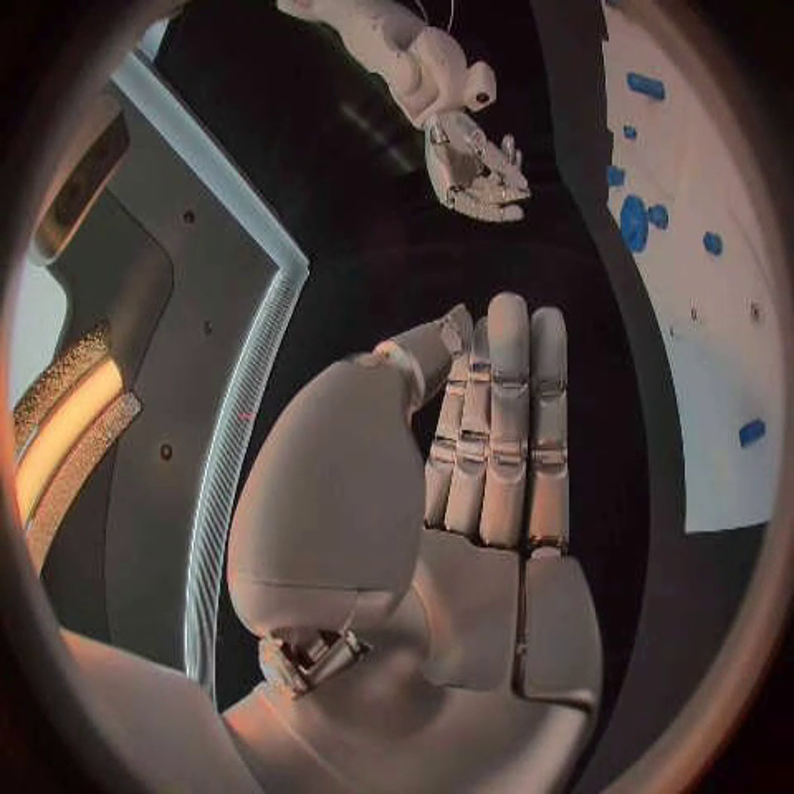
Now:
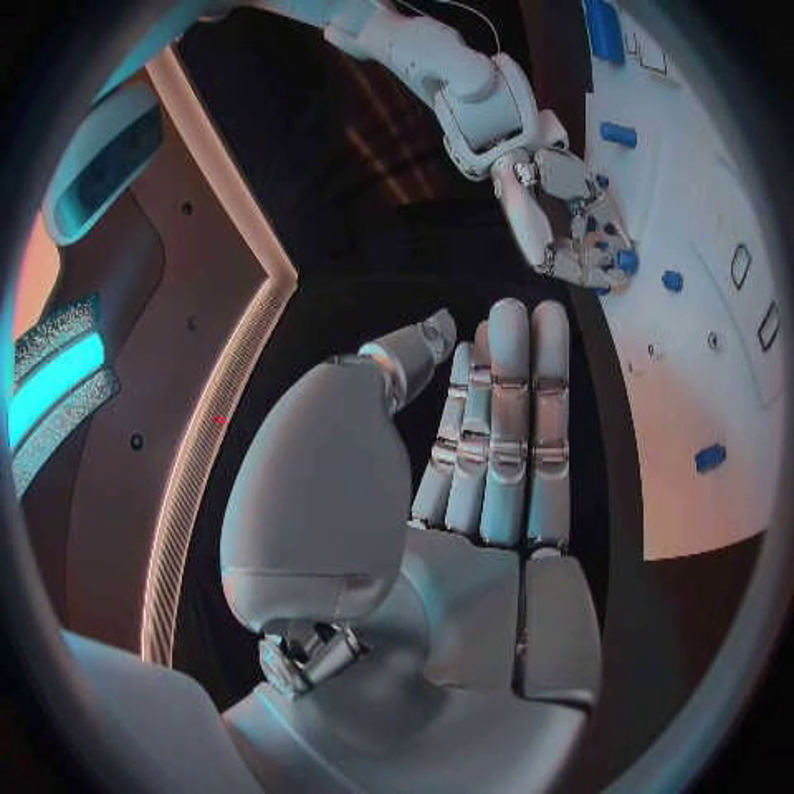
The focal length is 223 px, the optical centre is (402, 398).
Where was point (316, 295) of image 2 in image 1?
[330, 278]
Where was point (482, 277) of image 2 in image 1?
[500, 238]
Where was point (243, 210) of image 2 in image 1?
[246, 207]
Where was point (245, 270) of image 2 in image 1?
[255, 265]
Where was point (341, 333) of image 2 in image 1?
[359, 313]
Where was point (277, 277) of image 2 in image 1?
[287, 266]
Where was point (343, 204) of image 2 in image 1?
[347, 182]
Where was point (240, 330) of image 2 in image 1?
[257, 325]
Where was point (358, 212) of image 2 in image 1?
[363, 188]
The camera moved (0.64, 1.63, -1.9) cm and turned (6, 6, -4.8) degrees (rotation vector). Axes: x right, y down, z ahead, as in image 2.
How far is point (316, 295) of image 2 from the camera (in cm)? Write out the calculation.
In image 1: (330, 278)
Lens distortion: too large to triangulate
Estimated depth ≈ 144.7 cm
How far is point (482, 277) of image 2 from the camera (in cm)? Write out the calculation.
In image 1: (500, 238)
Lens distortion: too large to triangulate
Estimated depth ≈ 84.6 cm
